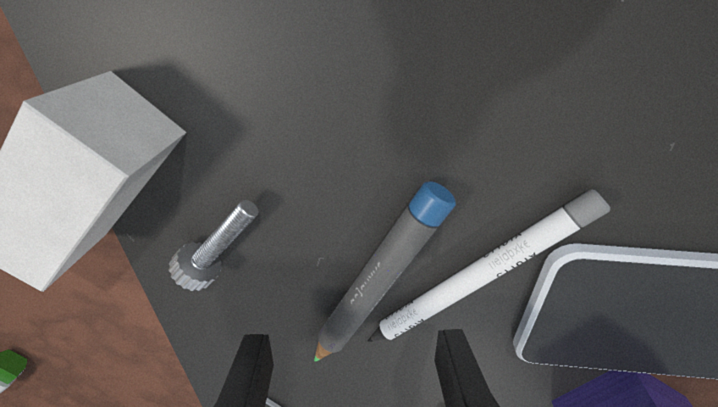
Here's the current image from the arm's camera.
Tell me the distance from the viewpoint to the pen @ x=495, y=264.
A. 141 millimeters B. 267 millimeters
A
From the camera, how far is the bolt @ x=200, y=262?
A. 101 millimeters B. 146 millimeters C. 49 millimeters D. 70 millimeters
B
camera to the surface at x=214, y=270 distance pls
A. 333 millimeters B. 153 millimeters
B
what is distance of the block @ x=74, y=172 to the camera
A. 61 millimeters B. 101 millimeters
B
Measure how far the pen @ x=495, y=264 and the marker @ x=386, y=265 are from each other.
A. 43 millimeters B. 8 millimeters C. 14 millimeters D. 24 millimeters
A
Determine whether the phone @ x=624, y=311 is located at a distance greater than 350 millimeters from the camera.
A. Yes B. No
B
